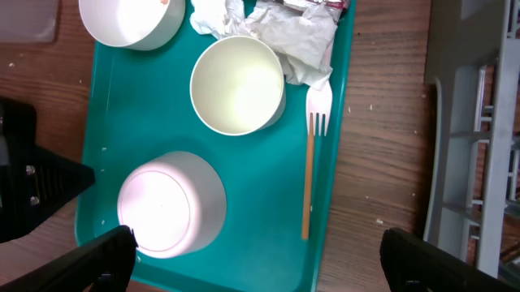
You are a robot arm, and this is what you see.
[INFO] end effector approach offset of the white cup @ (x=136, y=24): 28.0 centimetres
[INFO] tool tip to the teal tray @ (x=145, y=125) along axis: 23.0 centimetres
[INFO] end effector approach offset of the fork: 17.8 centimetres
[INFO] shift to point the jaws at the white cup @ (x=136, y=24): 15.1 centimetres to the left; 7.2 centimetres up
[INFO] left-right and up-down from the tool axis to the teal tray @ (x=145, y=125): 14.0 centimetres to the left; 4.1 centimetres down
